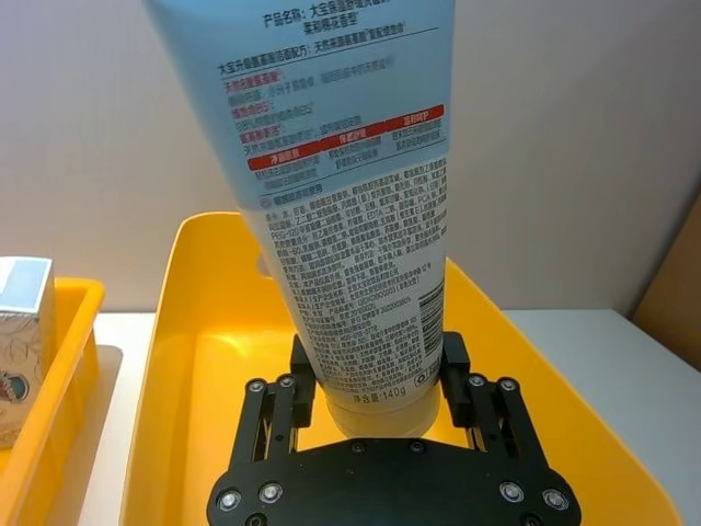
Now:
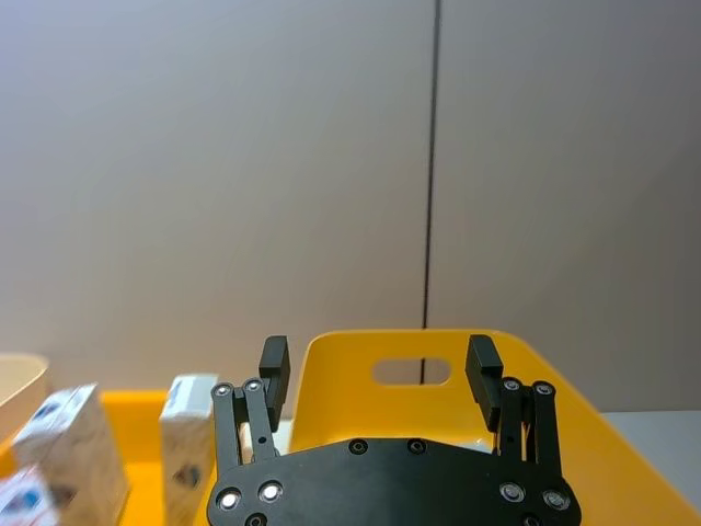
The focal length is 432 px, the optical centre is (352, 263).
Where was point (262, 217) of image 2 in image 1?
[115, 46]
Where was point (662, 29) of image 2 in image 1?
out of view
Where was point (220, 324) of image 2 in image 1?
[56, 193]
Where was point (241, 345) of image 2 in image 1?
[88, 222]
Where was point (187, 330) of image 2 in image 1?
[5, 197]
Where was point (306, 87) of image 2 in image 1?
out of view
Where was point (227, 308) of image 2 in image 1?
[65, 171]
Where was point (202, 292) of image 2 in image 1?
[24, 145]
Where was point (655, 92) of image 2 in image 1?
out of view
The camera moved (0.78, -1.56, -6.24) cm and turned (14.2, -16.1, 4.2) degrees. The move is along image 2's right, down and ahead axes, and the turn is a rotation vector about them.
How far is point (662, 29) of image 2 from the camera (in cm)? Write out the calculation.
Same point in image 1: out of view, so can't triangulate
Depth by eye ≈ 39.6 cm
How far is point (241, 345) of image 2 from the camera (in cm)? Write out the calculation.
Same point in image 1: (88, 222)
Lens distortion: small
Corrected for the turn = (88, 222) rotated by (-14.2, 16.1, -4.2) degrees = (234, 342)
Disparity in x = 234 - 241 = -7 px, too small to triangulate
Depth by eye ≈ 46.0 cm
